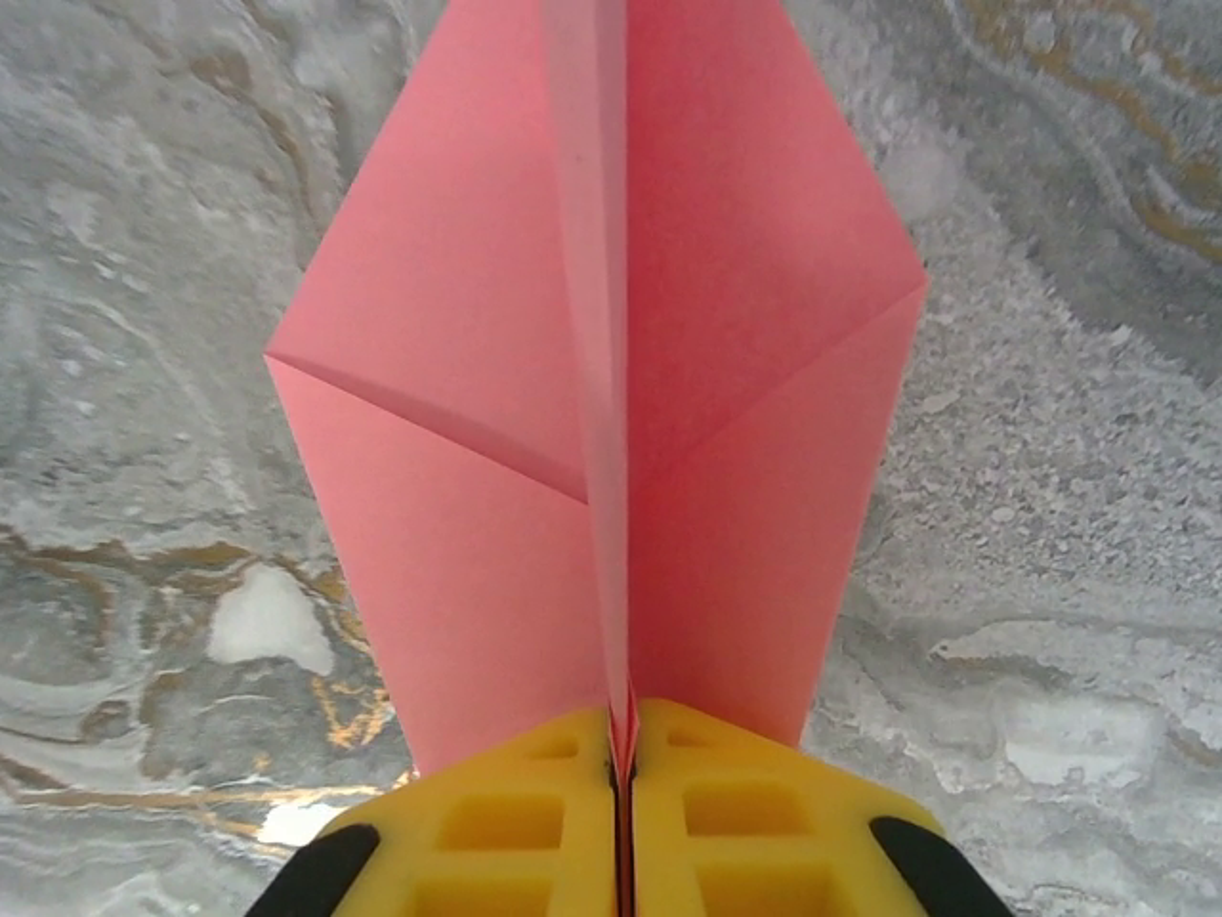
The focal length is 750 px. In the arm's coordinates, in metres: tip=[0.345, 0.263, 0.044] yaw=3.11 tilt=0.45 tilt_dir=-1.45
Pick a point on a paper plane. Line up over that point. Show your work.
Paper plane: at (631, 365)
Where the gripper would land: (632, 677)
Offset right in the picture ~ 0.001 m
Offset up in the picture ~ 0.048 m
Picture right, in the arm's axes = (cos(yaw), sin(yaw)) = (cos(3.11), sin(3.11)) = (-1.000, 0.032)
Picture up, in the arm's axes = (-sin(yaw), cos(yaw)) = (-0.032, -1.000)
Move = offset right * picture right + offset up * picture up = 0.001 * (-1.000, 0.032) + 0.048 * (-0.032, -1.000) = (-0.003, -0.048) m
Goal = tip + move = (0.345, 0.263) + (-0.003, -0.048) = (0.342, 0.215) m
Distance to move = sqrt((-0.003)**2 + (-0.048)**2) = 0.048 m
Lined up before the move (within 0.02 m)? 0.048 >= 0.02, so no
